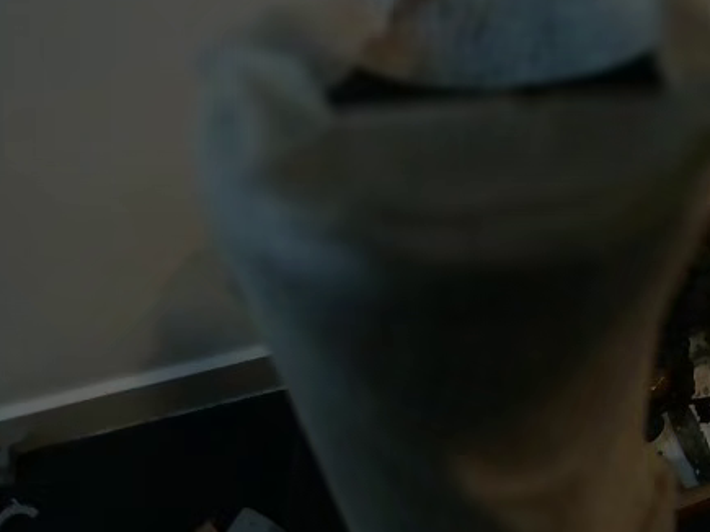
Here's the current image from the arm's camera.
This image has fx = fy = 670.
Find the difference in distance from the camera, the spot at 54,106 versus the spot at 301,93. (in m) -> ~0.25 metres
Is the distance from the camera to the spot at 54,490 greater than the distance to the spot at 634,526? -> Yes
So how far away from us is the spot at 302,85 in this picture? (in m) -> ~0.10 metres
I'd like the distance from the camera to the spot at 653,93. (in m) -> ~0.10 metres
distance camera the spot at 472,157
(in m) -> ~0.09 metres
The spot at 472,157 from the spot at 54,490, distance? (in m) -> ~0.62 metres
